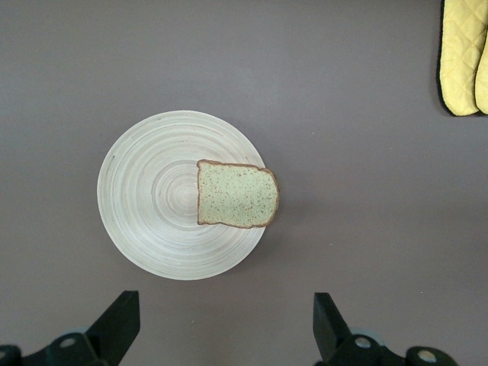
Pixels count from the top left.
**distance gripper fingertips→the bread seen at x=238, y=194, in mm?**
343 mm

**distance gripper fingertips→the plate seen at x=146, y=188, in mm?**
411 mm

